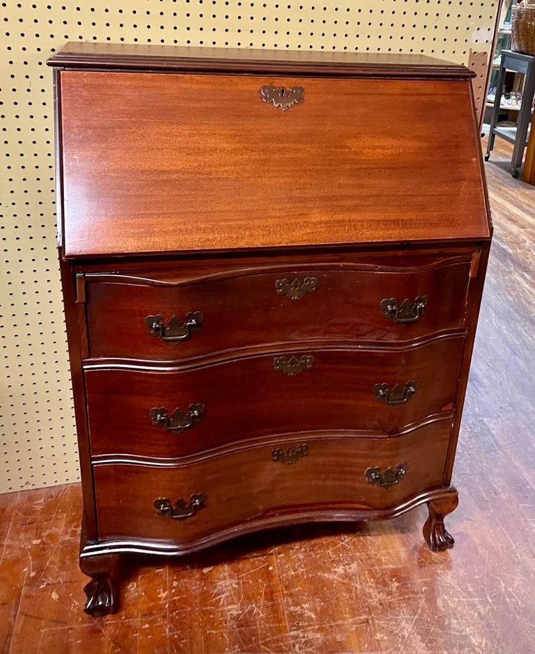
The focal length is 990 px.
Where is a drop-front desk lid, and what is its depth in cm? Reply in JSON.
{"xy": [261, 151], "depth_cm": 172.9}
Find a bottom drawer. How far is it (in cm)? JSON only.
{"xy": [266, 484], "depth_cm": 196.6}
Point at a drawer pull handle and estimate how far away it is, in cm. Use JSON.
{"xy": [174, 327], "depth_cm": 171.4}
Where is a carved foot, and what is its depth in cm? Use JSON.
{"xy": [437, 522], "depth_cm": 216.3}
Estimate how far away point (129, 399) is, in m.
1.771
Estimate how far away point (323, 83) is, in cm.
176.8
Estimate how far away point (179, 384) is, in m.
1.767
